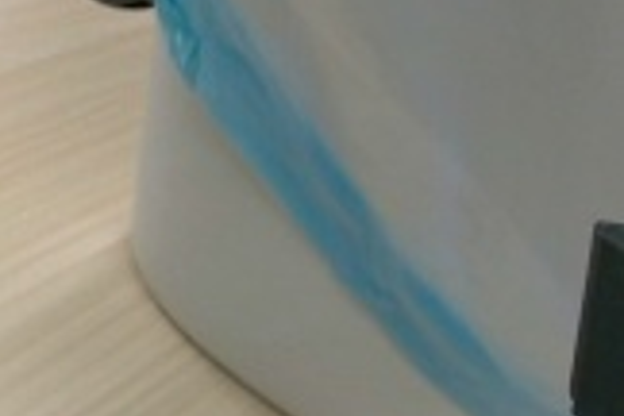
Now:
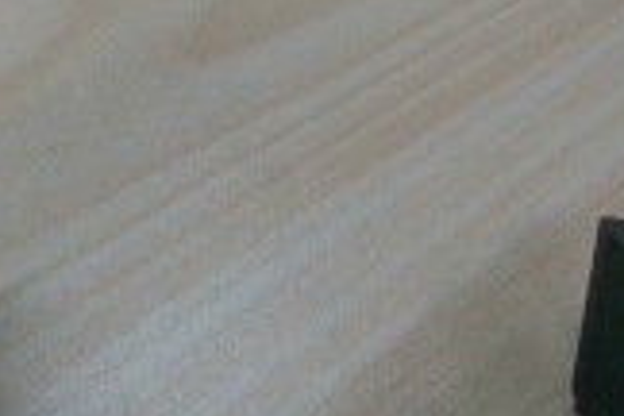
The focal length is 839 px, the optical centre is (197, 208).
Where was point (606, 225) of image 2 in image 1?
on the gripper
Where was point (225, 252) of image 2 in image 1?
out of view
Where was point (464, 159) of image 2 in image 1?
out of view
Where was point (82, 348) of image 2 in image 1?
out of view
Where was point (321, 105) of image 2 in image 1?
out of view
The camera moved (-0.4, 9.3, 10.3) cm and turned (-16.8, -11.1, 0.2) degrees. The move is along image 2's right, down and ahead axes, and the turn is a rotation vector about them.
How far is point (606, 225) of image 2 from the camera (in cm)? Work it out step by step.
Match in image 1: it moves with the camera, so can't triangulate
Depth by eye ≈ 8.6 cm
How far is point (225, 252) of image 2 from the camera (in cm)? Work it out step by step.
Match in image 1: out of view, so can't triangulate
Depth by eye ≈ 11.5 cm
